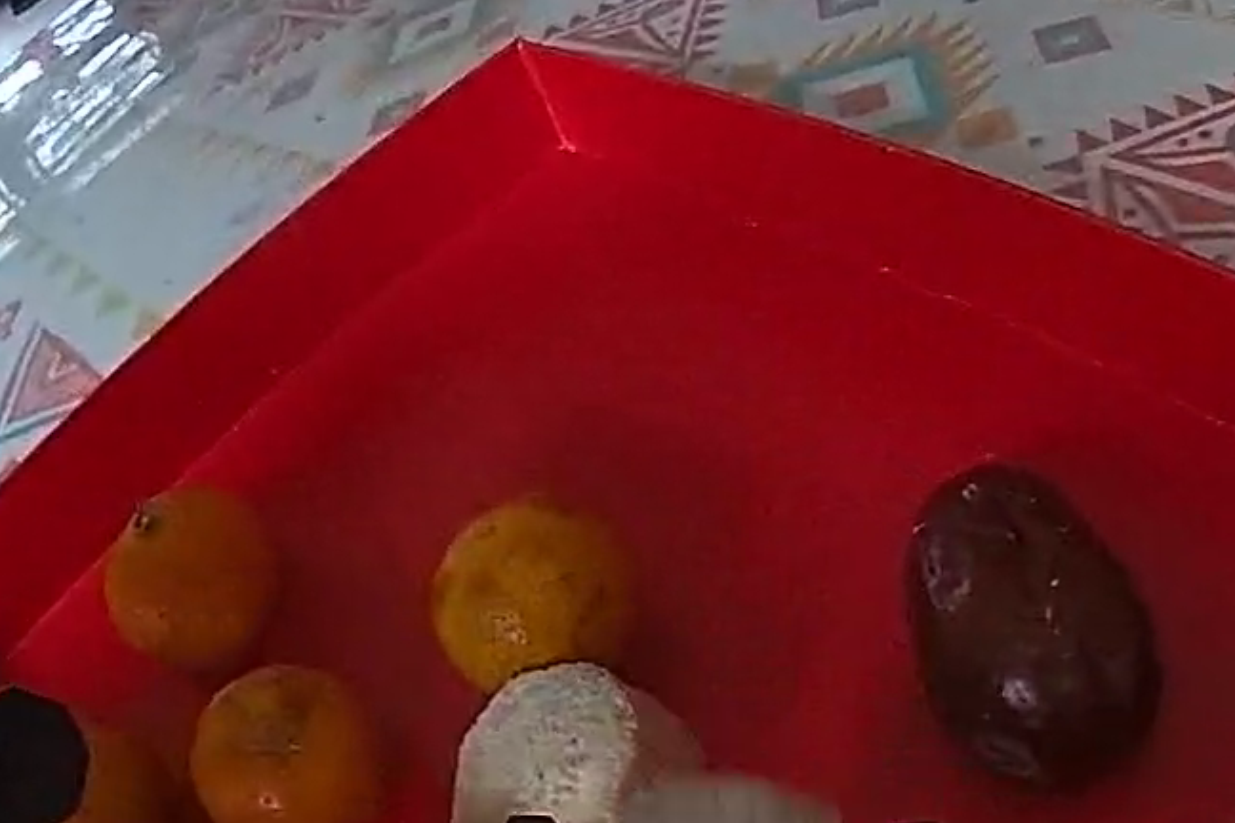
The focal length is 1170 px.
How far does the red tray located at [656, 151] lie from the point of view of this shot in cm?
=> 26.1
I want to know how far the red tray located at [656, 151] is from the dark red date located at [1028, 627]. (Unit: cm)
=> 16.2
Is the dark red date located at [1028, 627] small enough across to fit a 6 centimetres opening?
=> Yes
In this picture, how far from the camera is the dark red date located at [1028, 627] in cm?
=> 14.8
